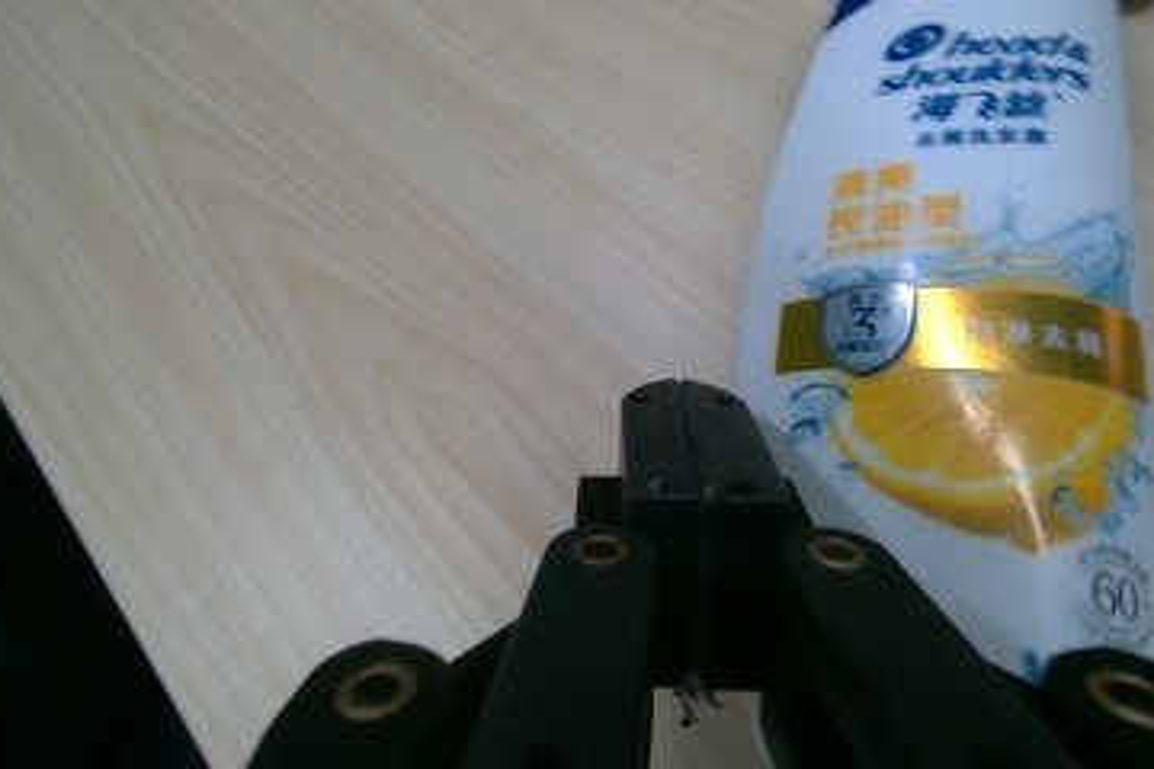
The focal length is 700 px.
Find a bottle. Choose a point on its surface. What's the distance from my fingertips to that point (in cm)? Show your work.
Where the fingertips would meet: pixel (663, 424), depth ≈ 11.2 cm
Bottle: pixel (940, 382), depth ≈ 10.3 cm
Ahead = object depth − fingertip depth = 10.3 − 11.2 = -0.9 cm
Right of the fingertips ≈ 4.1 cm
Down from the fingertips ≈ -0.7 cm
Distance = √(ahead² + right² + down²) = √((-0.9)² + 4.1² + (-0.7)²) = 4.3 cm
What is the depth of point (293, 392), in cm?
15.2
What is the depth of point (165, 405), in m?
0.156
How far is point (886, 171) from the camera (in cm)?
11.8
